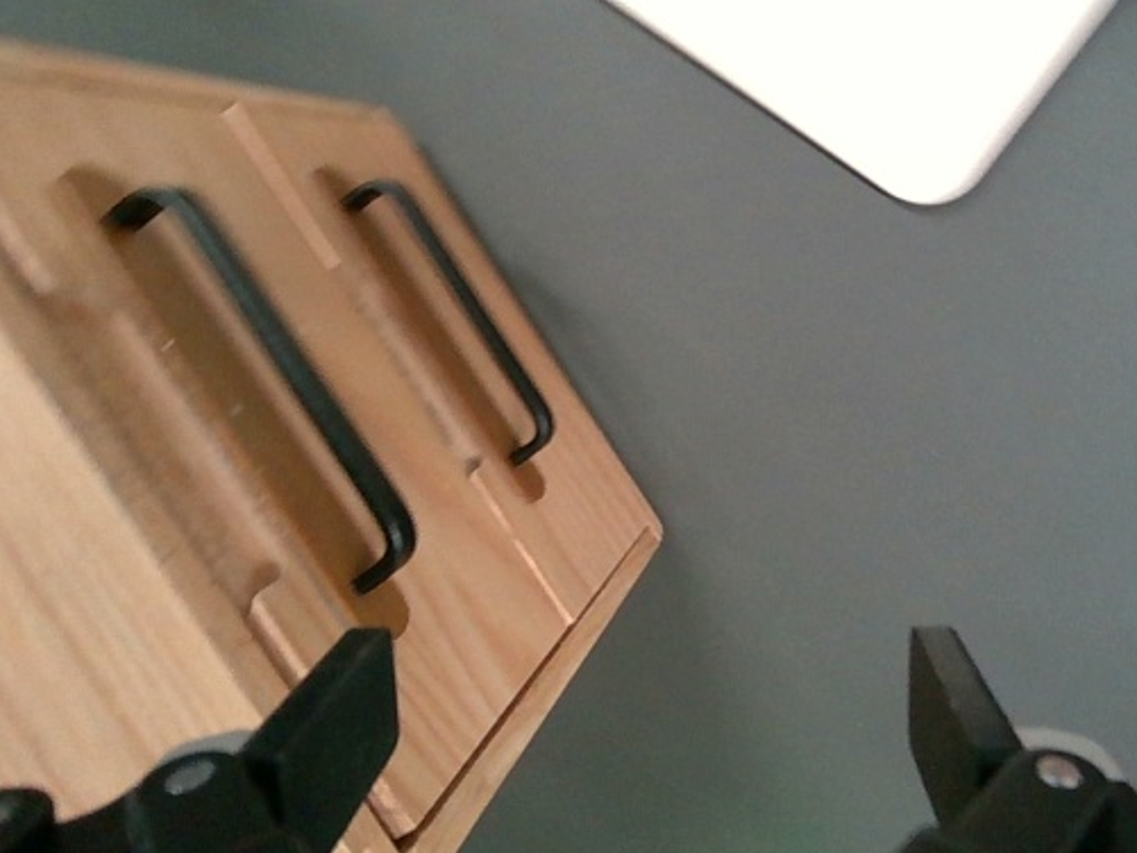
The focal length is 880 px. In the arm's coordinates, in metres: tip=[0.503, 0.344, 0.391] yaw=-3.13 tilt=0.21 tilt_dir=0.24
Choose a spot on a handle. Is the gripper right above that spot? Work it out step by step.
Handle: at (146, 205)
Where the gripper would land: (819, 313)
Offset right in the picture ~ -0.232 m
Offset up in the picture ~ 0.079 m
Picture right, in the arm's axes = (cos(yaw), sin(yaw)) = (cos(-3.13), sin(-3.13)) = (-1.000, -0.012)
Picture up, in the arm's axes = (-sin(yaw), cos(yaw)) = (0.012, -1.000)
Move = offset right * picture right + offset up * picture up = -0.232 * (-1.000, -0.012) + 0.079 * (0.012, -1.000) = (0.233, -0.076) m
Goal = tip + move = (0.503, 0.344) + (0.233, -0.076) = (0.736, 0.268) m
Distance to move = sqrt(0.233**2 + (-0.076)**2) = 0.245 m
Lined up (within 0.02 m)? 0.245 >= 0.02, so no
